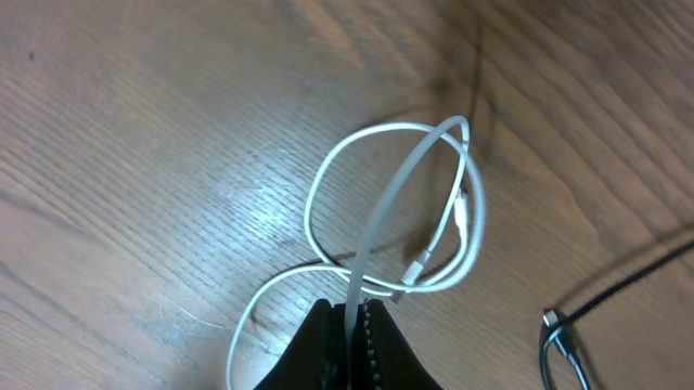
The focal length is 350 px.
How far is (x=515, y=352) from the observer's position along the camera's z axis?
8.78 inches

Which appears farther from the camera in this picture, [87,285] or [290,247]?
[87,285]

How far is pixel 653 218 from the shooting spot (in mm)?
193

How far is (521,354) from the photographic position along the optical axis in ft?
0.732

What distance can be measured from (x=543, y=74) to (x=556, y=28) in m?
0.022

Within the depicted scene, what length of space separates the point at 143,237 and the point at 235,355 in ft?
0.331

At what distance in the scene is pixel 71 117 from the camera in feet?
0.675

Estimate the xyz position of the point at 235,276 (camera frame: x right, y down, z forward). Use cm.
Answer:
(-7.3, 5.2, 22.5)

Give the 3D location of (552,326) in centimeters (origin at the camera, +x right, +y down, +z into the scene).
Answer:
(12.4, 8.0, 21.5)

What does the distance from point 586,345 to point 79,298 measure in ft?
1.101

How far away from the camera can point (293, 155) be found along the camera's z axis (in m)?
0.201

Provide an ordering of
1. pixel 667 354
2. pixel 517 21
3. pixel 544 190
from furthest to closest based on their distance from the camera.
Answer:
pixel 667 354, pixel 544 190, pixel 517 21

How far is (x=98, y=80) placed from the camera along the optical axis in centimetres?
19.9

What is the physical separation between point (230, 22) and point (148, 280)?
17.0cm

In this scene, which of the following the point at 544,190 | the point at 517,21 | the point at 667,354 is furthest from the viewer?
the point at 667,354

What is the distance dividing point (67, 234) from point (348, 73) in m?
0.209

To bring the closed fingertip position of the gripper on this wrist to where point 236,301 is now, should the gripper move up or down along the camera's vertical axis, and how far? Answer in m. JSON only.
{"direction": "down", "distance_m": 0.036}

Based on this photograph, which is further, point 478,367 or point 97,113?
point 478,367

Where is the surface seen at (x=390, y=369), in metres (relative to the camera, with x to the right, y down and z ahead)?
(0.007, 0.030, 0.061)

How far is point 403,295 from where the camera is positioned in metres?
0.219

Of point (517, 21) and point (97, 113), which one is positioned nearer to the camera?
point (517, 21)

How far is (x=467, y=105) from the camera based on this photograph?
0.609ft

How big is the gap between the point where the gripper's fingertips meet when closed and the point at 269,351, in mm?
169

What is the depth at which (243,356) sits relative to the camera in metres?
0.242

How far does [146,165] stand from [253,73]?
8.7 cm

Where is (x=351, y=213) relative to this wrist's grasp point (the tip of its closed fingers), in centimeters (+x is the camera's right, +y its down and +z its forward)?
(0.2, -2.3, 11.2)

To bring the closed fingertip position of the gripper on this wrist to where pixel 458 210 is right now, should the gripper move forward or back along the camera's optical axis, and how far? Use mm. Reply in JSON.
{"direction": "forward", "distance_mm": 106}
